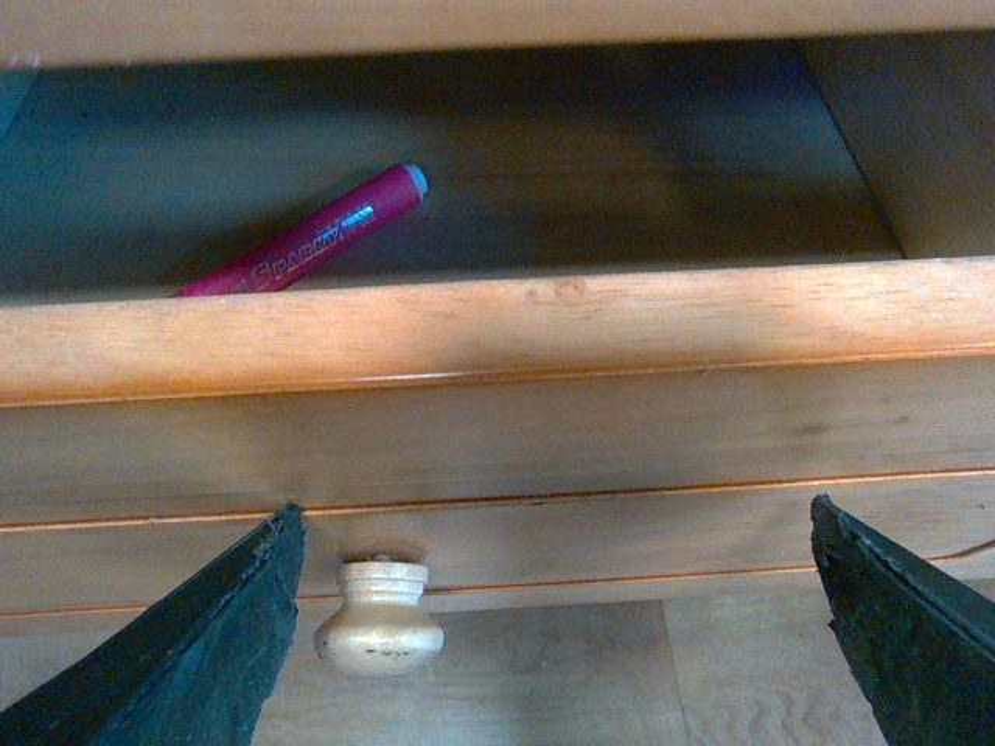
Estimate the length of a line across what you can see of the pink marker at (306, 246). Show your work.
Physical size ≈ 1.5 cm
Opposite edges: (294, 226), (318, 266)
Size in pixels = √((318 − 294)² + (266 − 226)²) = 47 px
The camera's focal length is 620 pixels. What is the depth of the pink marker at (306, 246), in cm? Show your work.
Distance = focal length × physical size ÷ size in pixels = 620 × 1.5 ÷ 47 = 19.8 cm
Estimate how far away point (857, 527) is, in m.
0.09
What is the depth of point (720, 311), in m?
0.07
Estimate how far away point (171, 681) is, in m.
0.07
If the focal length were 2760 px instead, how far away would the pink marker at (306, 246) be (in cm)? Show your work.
Distance = focal length × physical size ÷ size in pixels = 2760 × 1.5 ÷ 47 = 88.1 cm
